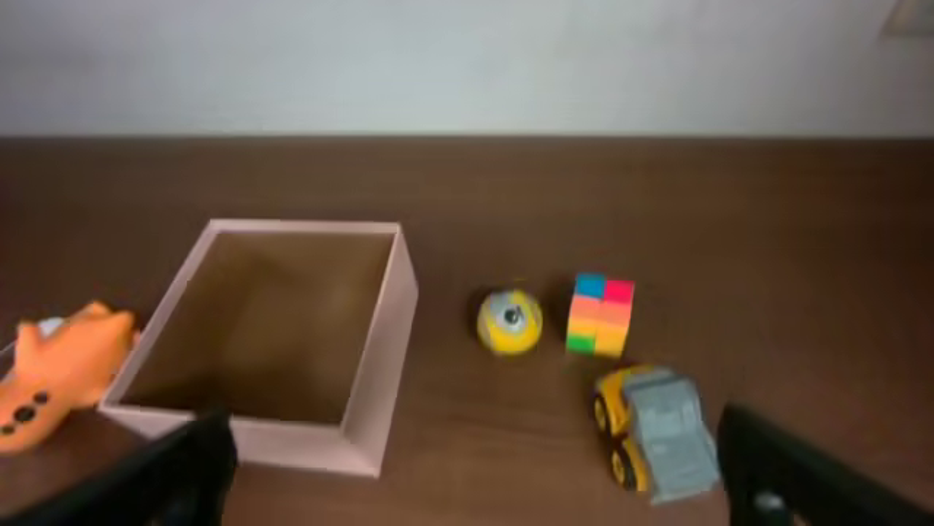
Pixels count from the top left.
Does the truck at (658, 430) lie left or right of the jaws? Right.
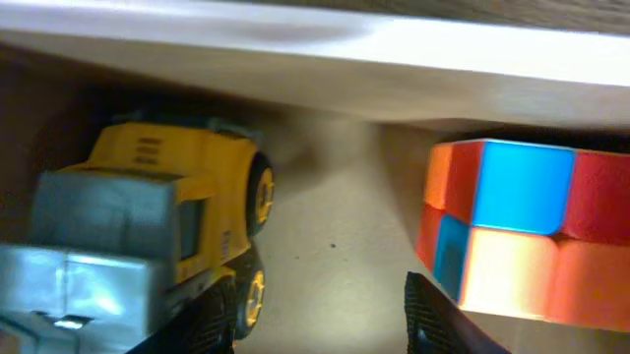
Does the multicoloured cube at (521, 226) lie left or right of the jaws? Right.
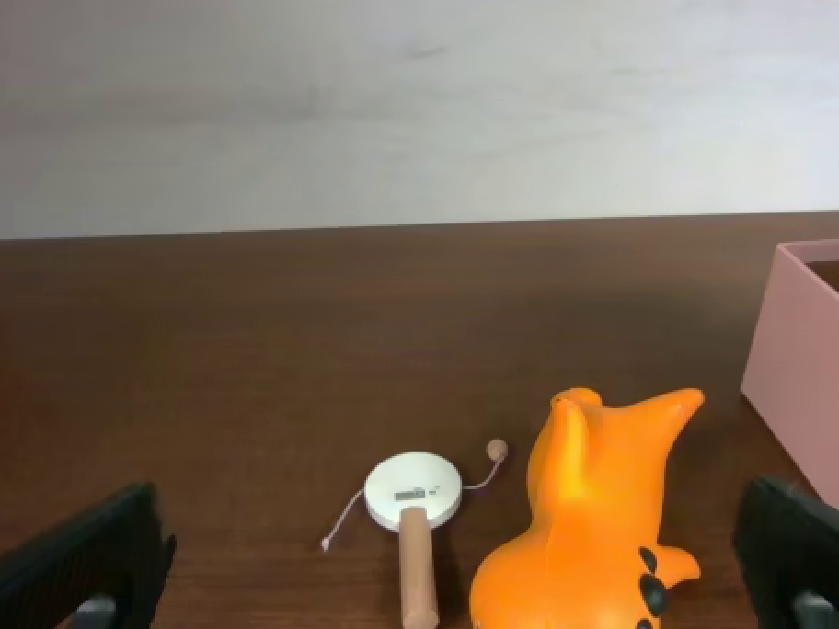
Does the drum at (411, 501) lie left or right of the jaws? Left.
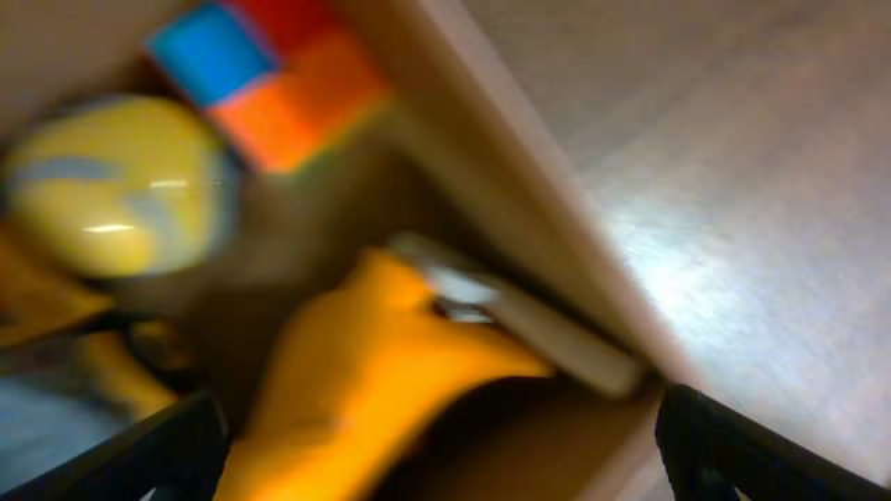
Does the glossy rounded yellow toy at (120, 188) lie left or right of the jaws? Left.
